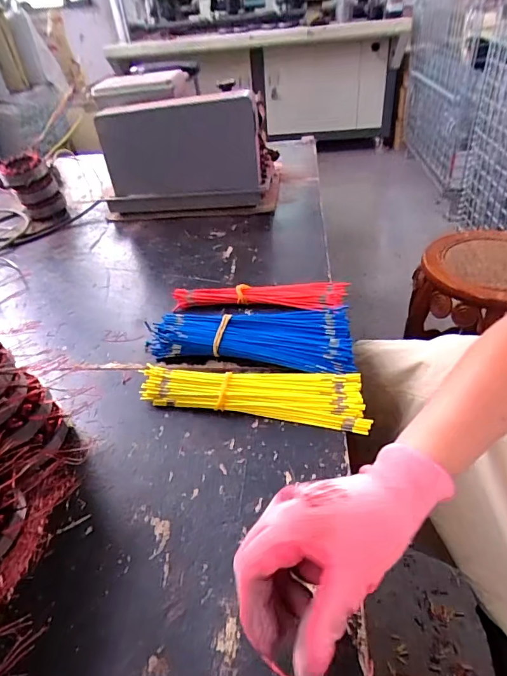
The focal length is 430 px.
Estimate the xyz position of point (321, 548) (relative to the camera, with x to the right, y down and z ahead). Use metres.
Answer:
(0.039, 0.121, 0.246)

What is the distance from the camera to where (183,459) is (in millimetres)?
421

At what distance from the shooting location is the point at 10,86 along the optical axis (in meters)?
2.099

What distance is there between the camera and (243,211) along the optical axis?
33.21 inches

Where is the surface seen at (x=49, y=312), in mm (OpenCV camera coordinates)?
(-306, -39, 641)

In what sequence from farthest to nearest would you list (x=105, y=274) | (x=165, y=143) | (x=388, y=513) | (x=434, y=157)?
(x=434, y=157)
(x=165, y=143)
(x=105, y=274)
(x=388, y=513)

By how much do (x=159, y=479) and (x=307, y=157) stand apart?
3.200ft

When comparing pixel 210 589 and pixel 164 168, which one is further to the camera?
pixel 164 168

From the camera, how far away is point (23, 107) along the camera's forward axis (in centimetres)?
213.1

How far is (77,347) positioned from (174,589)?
1.111 feet

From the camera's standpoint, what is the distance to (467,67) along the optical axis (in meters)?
1.627

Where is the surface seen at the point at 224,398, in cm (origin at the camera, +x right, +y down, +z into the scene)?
(-3.1, 6.4, 45.5)

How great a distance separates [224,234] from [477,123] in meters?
1.161

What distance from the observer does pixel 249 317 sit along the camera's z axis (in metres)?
0.536

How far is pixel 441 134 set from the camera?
186.8 centimetres

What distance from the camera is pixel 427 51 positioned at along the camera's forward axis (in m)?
2.082

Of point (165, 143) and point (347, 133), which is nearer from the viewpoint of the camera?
point (165, 143)

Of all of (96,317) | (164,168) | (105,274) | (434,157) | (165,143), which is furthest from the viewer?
(434,157)

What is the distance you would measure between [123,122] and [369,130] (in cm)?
211.6

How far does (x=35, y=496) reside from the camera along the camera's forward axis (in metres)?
0.401

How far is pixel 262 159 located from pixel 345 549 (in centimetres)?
77.9

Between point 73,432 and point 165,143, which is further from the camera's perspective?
point 165,143

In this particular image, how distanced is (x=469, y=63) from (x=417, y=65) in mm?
621
